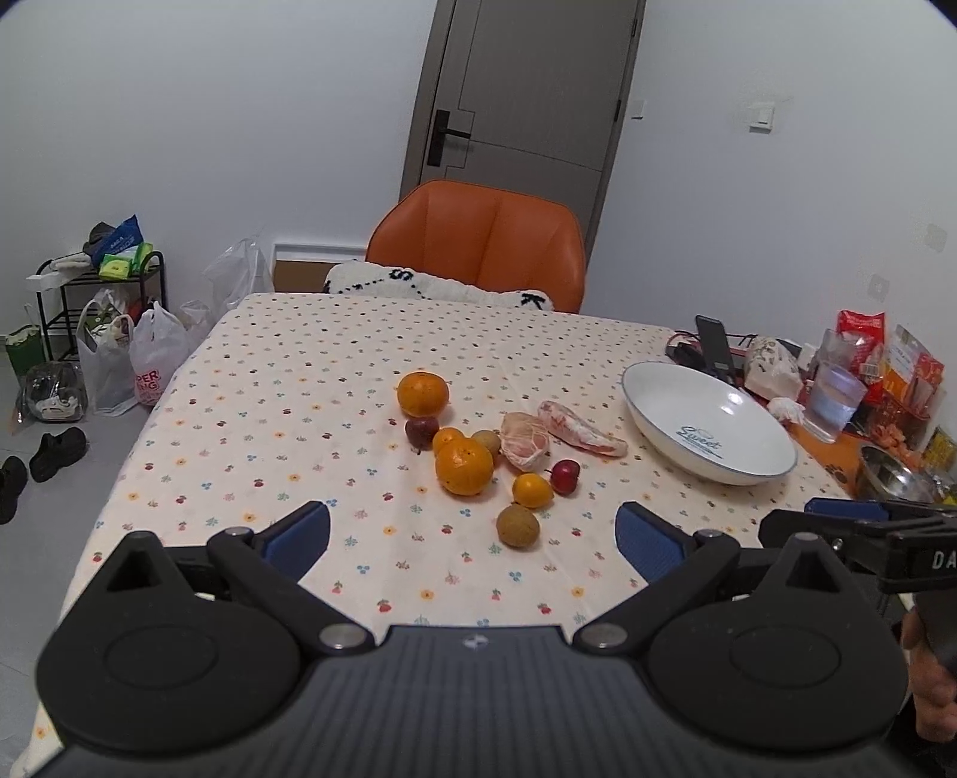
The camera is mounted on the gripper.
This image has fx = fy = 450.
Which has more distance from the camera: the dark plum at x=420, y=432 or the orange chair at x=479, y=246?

The orange chair.

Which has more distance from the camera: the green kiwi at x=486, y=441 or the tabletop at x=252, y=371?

The tabletop.

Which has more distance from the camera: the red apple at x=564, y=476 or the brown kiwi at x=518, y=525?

The red apple.

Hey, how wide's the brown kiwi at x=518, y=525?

About 2.9 cm.

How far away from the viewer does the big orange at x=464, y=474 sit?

About 29.2 cm.

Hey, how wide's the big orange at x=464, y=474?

About 3.9 cm.

